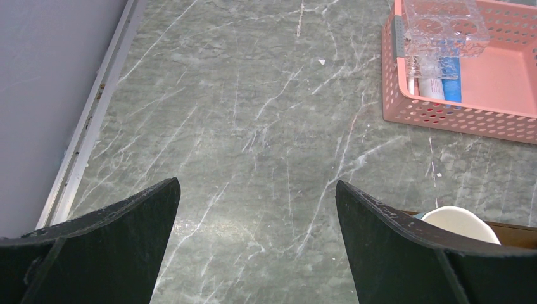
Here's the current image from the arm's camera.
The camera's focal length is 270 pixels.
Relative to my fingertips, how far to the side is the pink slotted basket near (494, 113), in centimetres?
31.3 cm right
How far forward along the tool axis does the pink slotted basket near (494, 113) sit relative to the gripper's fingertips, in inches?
around 7.7 in
